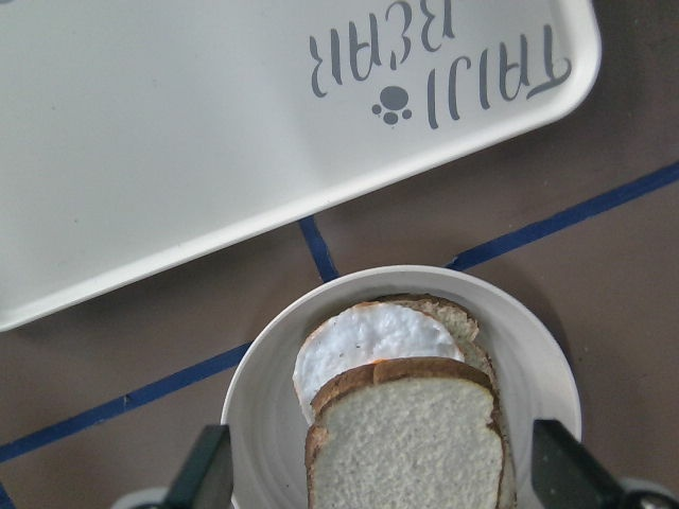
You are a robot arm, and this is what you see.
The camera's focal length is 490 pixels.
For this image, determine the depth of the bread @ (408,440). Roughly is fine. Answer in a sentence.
I'd say 10 inches.
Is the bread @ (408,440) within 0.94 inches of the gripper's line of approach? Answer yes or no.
No
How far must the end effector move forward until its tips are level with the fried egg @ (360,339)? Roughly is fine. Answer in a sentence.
The fried egg @ (360,339) is 4 inches ahead.
